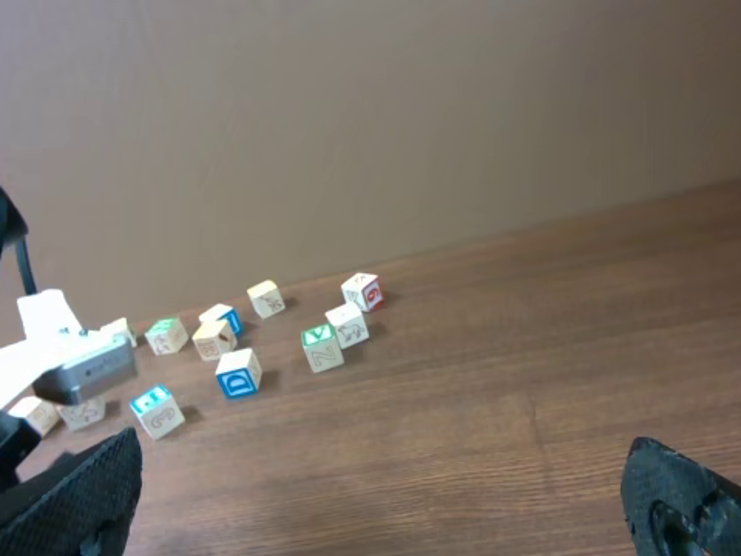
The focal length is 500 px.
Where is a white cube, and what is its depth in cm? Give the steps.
Pixel: (156, 408)
Edge pixels: (145, 392), (169, 430)
Apparent size = √((169 − 145)² + (430 − 392)²) = 45 px
Physical size ≈ 3.9 cm
Depth = focal length × physical size ÷ apparent size = 500 × 3.9 ÷ 45 = 43.3 cm
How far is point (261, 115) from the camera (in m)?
0.561
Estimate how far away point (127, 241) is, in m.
0.629
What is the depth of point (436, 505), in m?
0.299
